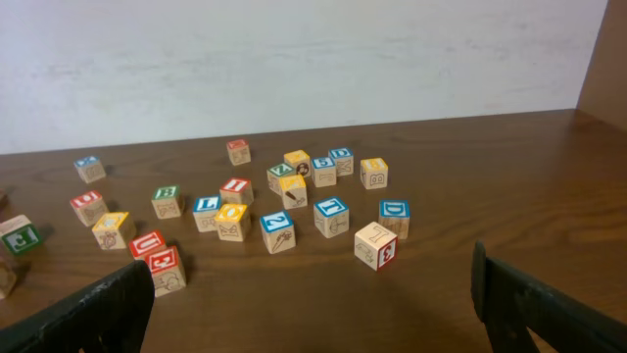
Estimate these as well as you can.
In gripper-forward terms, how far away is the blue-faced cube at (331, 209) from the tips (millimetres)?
231 millimetres more.
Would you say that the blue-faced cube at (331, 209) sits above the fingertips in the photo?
Yes.
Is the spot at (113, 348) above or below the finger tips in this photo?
The spot at (113, 348) appears below the finger tips in the photo.
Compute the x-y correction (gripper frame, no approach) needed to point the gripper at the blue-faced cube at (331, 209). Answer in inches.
Move the gripper 0.8 inches right and 4.3 inches down.
